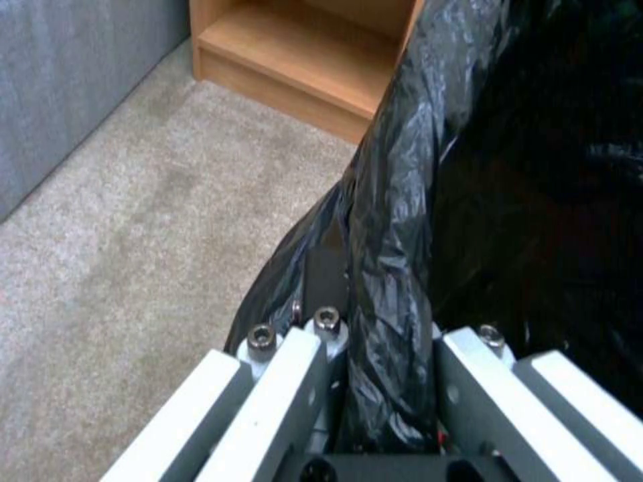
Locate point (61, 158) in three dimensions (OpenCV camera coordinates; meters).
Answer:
(-0.375, -0.088, 0.472)

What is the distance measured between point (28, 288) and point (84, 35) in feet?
0.88

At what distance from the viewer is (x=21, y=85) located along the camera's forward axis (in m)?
0.39

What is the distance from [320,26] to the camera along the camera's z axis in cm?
73.5

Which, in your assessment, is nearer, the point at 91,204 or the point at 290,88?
the point at 91,204

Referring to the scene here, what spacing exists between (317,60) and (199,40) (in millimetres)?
227

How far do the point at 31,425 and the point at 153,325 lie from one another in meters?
0.12

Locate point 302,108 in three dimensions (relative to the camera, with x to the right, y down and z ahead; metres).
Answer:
(-0.034, -0.192, 0.638)

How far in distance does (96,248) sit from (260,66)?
0.36 metres

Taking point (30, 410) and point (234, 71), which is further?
point (234, 71)

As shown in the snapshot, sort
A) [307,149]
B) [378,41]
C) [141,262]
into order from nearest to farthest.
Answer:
[141,262] < [307,149] < [378,41]

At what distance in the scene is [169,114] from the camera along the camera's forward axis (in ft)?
1.93

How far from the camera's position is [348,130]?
0.63 metres

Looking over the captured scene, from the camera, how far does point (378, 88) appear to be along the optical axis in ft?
2.10

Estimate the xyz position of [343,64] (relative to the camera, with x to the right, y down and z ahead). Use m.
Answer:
(0.048, -0.267, 0.664)

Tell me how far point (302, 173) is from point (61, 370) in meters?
0.39

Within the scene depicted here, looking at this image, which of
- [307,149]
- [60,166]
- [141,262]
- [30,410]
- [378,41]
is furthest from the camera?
[378,41]

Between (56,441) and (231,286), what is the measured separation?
20.7 cm

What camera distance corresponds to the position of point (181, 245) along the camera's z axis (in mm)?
450

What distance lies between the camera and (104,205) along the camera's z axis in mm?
458

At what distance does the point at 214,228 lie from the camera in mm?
477

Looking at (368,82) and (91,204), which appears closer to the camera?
(91,204)

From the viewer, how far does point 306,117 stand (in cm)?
64.5
